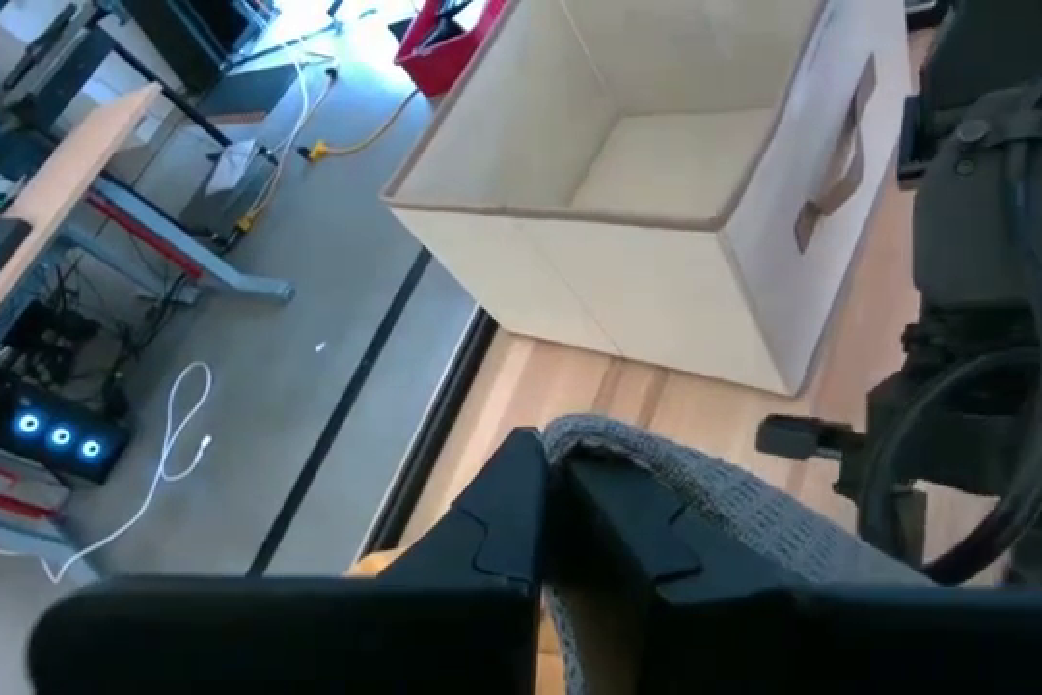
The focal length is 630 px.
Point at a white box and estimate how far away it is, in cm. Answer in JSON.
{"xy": [633, 186], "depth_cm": 64.5}
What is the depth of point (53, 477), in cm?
270.0
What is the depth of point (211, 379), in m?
2.585
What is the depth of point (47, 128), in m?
2.642
